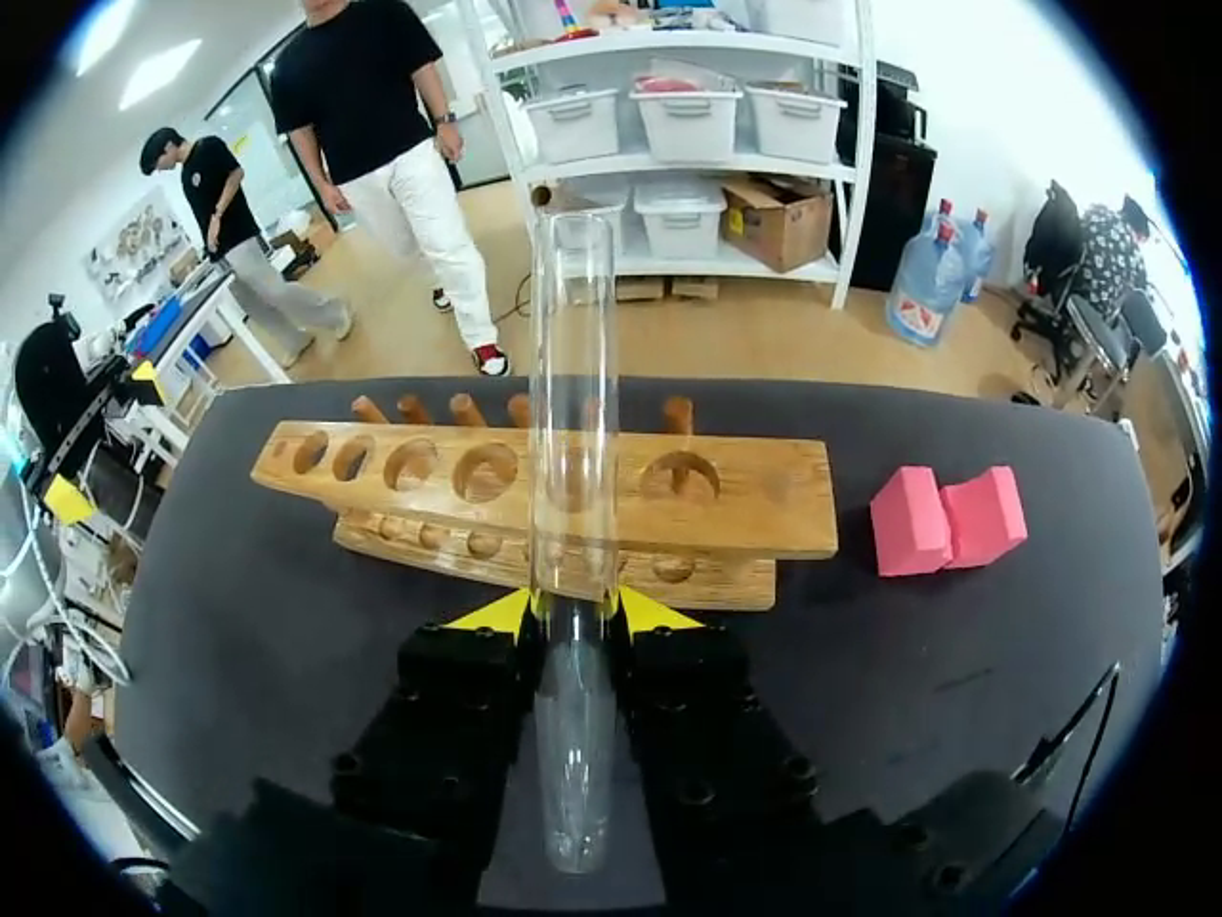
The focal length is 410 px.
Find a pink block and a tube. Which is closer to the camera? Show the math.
Pink block: at (905, 511), depth ≈ 13.7 cm
Tube: at (575, 381), depth ≈ 10.6 cm
Depths: 10.6 < 13.7
Closer: tube
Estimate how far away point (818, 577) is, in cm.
16.1
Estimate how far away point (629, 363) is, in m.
1.31
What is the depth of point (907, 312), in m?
1.07
